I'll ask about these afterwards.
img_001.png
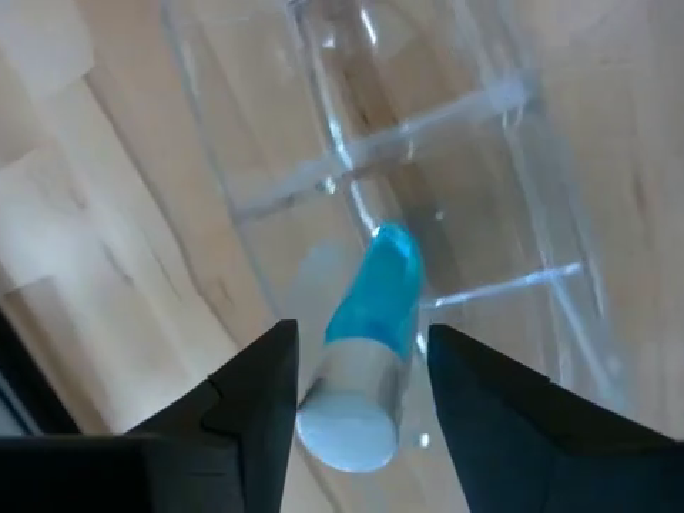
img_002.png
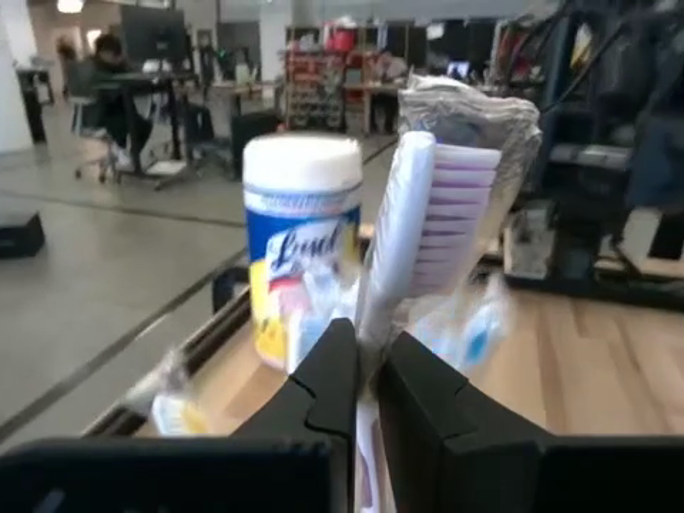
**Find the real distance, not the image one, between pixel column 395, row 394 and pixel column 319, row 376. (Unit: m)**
0.014 metres

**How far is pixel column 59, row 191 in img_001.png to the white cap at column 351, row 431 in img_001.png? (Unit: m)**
0.189 metres

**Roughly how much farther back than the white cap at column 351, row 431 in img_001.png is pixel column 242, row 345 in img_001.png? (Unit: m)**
0.126 metres

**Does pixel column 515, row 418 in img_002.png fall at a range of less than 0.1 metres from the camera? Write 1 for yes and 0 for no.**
1

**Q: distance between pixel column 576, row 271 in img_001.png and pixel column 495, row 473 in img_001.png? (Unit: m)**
0.108 metres

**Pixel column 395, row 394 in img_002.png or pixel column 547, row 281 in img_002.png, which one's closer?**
Pixel column 395, row 394 in img_002.png

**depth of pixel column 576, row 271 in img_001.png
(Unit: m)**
0.162 metres

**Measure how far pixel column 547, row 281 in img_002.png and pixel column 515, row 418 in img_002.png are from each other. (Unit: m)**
0.569 metres

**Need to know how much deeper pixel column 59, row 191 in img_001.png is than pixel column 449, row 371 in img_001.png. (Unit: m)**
0.114 metres

